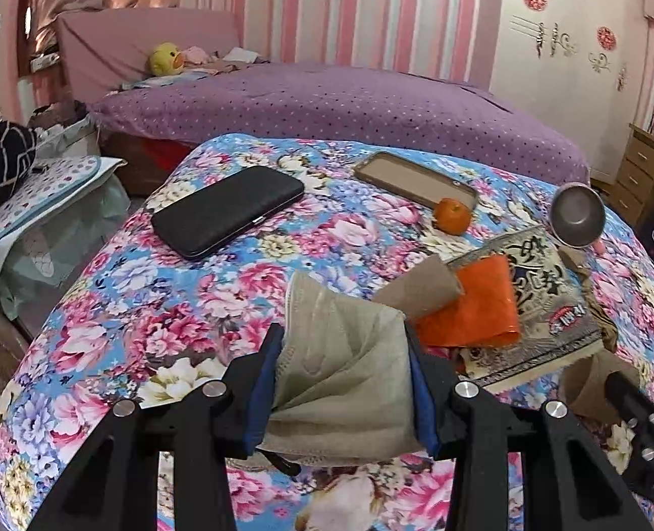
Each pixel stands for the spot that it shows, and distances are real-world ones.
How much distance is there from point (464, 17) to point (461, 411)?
307.3 centimetres

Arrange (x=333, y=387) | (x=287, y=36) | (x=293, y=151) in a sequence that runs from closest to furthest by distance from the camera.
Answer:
(x=333, y=387) → (x=293, y=151) → (x=287, y=36)

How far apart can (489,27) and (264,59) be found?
1983 mm

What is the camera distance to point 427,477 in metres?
0.12

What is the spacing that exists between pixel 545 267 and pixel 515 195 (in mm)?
236

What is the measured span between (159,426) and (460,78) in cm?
306.0

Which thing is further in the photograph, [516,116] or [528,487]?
[516,116]

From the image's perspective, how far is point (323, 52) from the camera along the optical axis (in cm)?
233.3

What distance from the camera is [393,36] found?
213.8cm

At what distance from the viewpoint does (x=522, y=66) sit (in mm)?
1604

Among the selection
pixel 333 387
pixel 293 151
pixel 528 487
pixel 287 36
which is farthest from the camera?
pixel 287 36

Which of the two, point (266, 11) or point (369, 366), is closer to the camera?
point (369, 366)

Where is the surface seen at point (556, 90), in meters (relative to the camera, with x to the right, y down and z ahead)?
(1.763, -1.339, 1.626)

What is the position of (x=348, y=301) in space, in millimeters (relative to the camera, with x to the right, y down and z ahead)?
(8, 14, 123)

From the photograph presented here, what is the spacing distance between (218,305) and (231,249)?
61 mm

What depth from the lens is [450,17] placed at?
191.3 cm

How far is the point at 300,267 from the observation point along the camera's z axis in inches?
9.52

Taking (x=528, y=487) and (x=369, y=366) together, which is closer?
(x=528, y=487)

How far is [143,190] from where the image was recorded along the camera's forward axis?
115.3cm

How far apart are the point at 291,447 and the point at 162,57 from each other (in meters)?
1.92

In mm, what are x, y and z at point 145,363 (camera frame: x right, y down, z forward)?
(-110, 60, 160)

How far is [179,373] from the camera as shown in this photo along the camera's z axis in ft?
0.53

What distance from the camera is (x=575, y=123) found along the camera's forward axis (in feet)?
5.69
